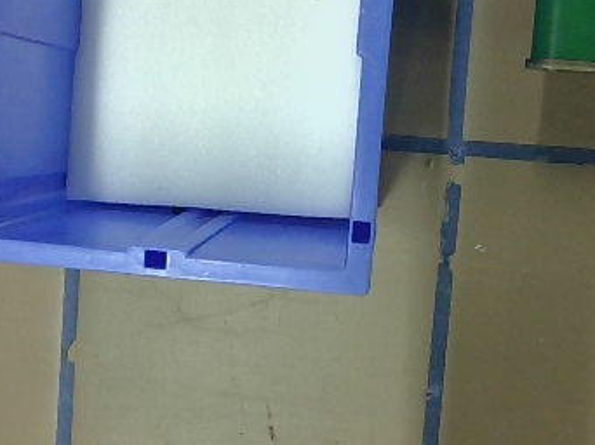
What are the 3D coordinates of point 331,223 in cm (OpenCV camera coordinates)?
(2.0, 0.0, 47.9)

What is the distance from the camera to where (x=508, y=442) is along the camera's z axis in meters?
0.516

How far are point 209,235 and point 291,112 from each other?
0.095 meters

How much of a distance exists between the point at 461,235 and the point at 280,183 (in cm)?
11.9

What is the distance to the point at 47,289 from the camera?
1.770 ft

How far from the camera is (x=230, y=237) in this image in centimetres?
43.2

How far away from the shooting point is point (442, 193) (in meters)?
0.500

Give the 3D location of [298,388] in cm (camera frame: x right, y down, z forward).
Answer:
(0.1, 10.8, 52.8)

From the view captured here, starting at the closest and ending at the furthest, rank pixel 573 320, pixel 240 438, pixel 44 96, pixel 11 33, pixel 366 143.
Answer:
pixel 366 143, pixel 11 33, pixel 44 96, pixel 573 320, pixel 240 438

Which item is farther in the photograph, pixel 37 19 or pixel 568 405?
pixel 568 405

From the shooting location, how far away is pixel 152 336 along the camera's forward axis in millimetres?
535

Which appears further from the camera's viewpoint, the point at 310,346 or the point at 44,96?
the point at 310,346

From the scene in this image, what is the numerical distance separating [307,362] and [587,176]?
21.1 centimetres

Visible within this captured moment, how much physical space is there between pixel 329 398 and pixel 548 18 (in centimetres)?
27.2

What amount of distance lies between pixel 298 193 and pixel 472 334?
0.474 ft

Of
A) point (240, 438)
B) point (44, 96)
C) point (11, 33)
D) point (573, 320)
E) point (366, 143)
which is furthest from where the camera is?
point (240, 438)

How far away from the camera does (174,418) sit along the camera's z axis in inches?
21.30

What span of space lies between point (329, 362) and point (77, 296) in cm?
17.2

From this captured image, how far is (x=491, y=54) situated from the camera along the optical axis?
19.08 inches

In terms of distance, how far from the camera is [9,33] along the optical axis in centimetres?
40.3

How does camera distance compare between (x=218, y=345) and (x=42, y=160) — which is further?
(x=218, y=345)

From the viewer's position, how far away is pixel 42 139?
45.4 centimetres

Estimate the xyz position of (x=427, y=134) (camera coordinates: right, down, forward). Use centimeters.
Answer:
(8.0, -5.5, 49.6)
